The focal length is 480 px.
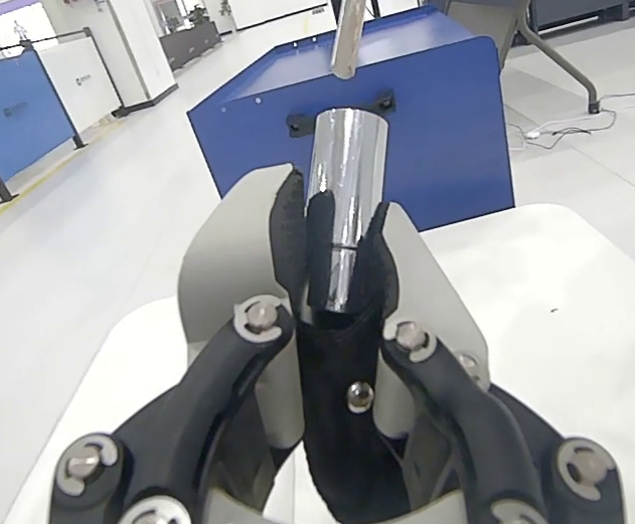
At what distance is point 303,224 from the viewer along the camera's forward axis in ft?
0.384

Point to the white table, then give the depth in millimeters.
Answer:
(630, 382), 351 millimeters

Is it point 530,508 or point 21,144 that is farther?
point 21,144

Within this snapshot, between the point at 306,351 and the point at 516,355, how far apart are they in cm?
34.8

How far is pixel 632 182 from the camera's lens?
1.719 meters

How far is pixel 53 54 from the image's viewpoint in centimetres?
497.5

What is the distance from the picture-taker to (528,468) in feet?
0.230

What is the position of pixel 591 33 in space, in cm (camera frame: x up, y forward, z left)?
(180.6, 353.0, -217.8)

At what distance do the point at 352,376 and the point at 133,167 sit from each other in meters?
4.075

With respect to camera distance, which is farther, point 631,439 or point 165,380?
point 165,380

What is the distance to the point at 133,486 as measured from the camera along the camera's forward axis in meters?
0.070

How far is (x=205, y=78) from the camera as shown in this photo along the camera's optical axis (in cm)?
612.6

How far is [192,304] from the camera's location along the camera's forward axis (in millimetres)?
95

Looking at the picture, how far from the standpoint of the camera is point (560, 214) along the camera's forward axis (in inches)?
22.51

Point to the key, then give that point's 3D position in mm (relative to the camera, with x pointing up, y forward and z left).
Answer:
(353, 23), at (74, 143, -11)

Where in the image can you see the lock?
(345, 200)

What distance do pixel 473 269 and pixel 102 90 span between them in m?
6.229

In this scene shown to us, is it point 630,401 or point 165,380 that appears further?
point 165,380

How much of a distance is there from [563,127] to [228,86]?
6.907 ft

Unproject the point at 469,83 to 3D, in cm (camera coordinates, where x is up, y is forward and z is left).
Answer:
(22.0, 57.1, -18.8)
